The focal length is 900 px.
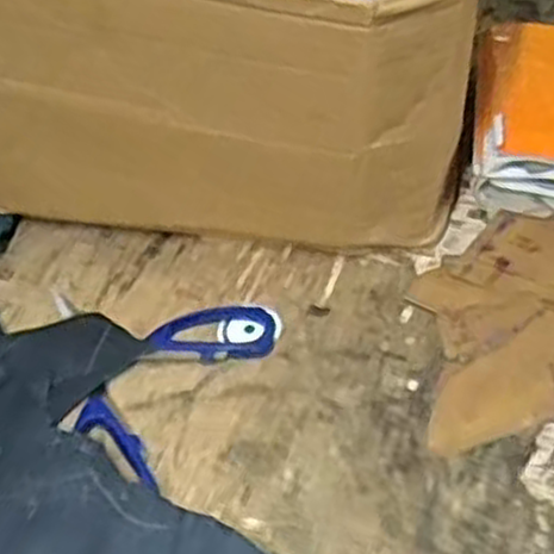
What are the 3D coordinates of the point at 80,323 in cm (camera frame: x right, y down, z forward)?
(-12.4, 2.7, 61.1)

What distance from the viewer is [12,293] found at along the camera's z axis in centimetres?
64.7

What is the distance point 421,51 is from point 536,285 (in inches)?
7.47

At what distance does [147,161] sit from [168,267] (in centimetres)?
9.5

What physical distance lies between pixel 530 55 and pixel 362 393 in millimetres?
322

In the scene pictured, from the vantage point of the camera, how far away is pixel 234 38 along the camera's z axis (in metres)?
0.482

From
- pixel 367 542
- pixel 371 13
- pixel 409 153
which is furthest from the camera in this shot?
pixel 409 153

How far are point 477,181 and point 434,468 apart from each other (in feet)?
0.704

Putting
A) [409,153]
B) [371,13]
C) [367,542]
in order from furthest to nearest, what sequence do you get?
[409,153]
[367,542]
[371,13]

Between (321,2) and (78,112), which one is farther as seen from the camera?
(78,112)

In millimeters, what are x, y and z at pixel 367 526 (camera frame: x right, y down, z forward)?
(50, 129, 496)

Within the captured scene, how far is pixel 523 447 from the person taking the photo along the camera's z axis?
51.4 cm

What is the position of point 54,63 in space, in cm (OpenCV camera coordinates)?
(-12.9, -12.5, 53.1)

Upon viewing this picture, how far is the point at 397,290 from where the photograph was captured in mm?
609

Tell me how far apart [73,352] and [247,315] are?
10.8 cm

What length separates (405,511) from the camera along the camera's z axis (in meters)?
0.499

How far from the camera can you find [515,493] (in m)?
0.496

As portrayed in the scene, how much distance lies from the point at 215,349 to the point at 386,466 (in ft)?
0.438

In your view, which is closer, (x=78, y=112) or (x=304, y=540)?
(x=304, y=540)

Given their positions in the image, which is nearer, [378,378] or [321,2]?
[321,2]

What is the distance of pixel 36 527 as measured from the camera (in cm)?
50.2

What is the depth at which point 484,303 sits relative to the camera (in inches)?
23.09

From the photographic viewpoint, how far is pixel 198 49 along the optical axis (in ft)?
1.628
